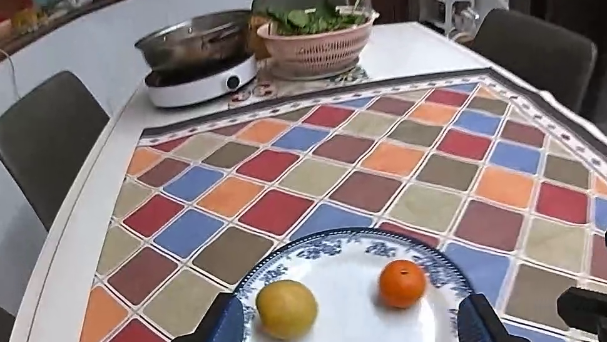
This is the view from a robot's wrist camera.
The real-world width of the yellow fruit near [286, 305] is close to 0.045 meters.
